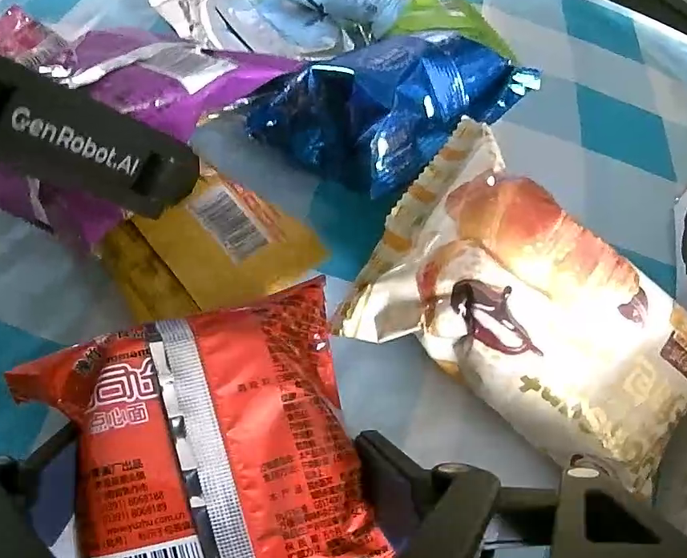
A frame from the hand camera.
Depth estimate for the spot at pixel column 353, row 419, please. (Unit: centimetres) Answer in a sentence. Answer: The range from the camera to the spot at pixel column 353, row 419 is 18.4 centimetres.
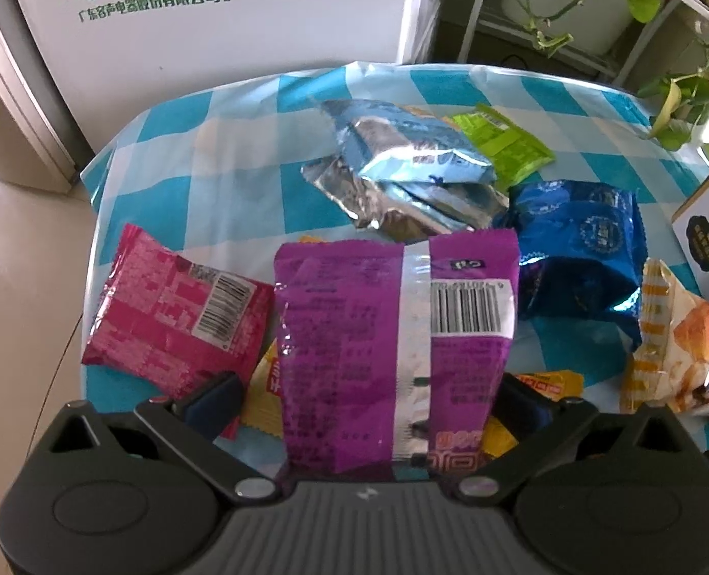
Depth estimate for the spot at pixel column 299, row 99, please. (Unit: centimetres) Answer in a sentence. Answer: The range from the camera to the spot at pixel column 299, row 99 is 25.4 centimetres.
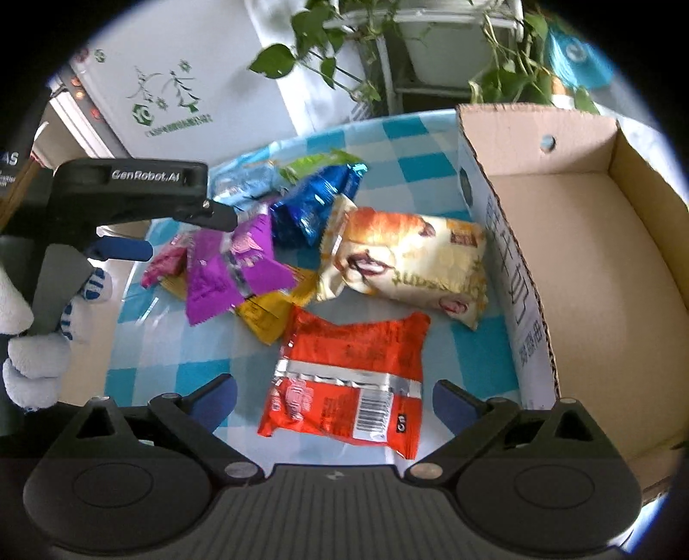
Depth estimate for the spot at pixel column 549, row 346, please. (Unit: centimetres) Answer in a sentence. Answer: The range from the camera to the spot at pixel column 549, row 346 is 12.4 centimetres.
